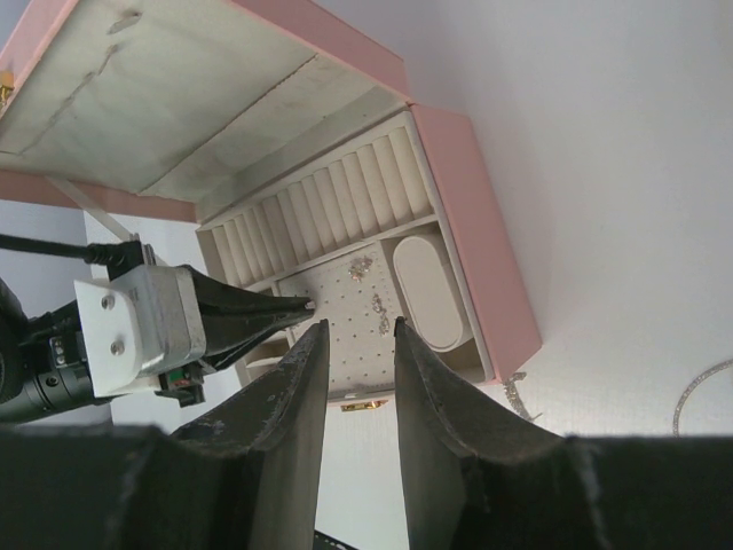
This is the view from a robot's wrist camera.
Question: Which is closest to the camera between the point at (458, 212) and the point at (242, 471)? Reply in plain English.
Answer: That would be the point at (242, 471).

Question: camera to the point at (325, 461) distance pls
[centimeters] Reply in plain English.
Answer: It's about 48.8 cm away.

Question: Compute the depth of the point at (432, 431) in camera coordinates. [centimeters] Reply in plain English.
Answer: I'd say 7.4 cm.

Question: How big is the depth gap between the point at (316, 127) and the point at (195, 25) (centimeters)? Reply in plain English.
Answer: by 10.8 cm

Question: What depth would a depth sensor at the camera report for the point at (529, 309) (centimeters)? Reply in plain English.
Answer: Its depth is about 34.0 cm.

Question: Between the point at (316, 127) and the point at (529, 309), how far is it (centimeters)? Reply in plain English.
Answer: 19.1 cm

